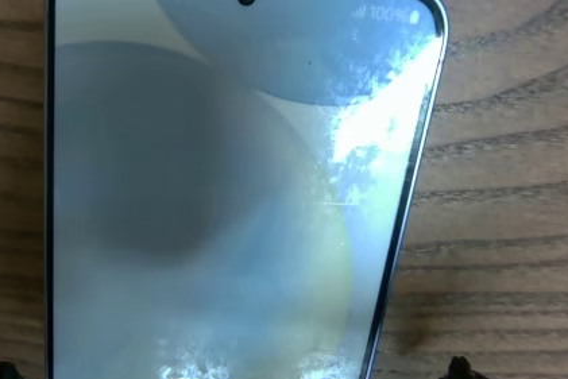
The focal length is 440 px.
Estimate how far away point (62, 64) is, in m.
0.083
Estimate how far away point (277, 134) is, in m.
0.085
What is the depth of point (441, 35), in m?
0.079
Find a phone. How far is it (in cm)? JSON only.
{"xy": [239, 101], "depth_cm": 8.3}
